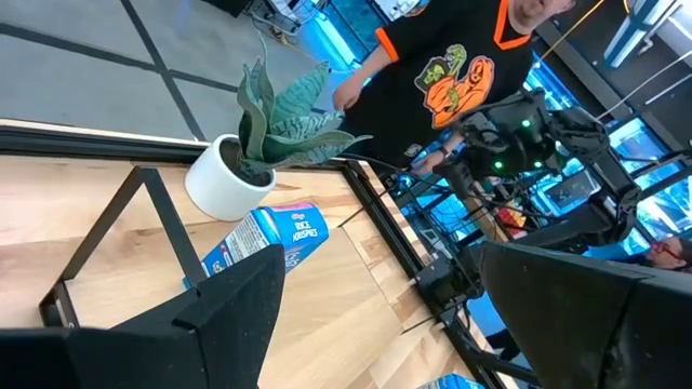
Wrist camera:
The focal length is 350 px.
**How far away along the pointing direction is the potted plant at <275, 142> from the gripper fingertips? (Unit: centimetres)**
29.4

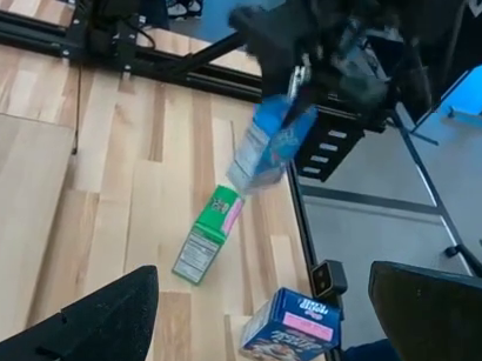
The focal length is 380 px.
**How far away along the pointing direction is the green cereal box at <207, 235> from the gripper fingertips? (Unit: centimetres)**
29.6

